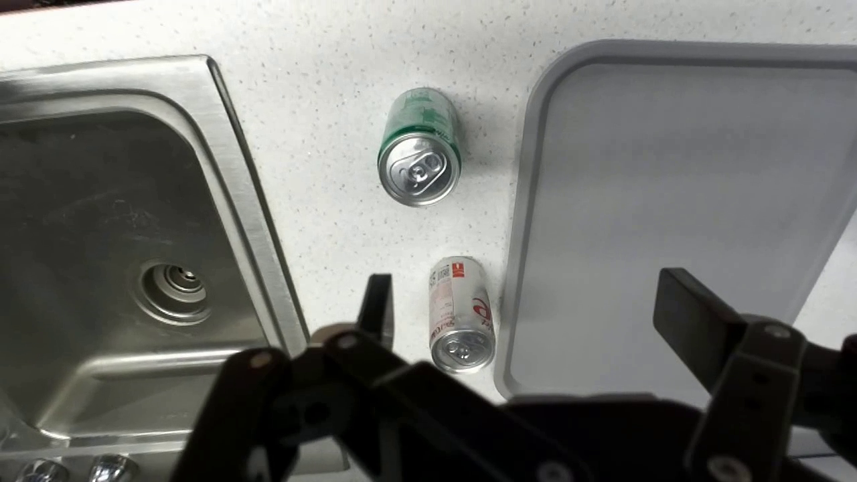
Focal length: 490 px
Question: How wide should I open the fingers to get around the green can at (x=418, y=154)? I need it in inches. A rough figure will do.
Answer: 2in

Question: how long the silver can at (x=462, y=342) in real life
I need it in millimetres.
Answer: 110mm

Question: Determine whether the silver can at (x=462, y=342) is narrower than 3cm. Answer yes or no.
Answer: No

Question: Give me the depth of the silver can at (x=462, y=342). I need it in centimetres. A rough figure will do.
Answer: 40cm

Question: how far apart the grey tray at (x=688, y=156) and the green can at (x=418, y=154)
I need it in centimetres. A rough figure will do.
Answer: 26cm

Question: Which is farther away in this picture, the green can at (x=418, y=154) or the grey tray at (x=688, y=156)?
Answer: The grey tray

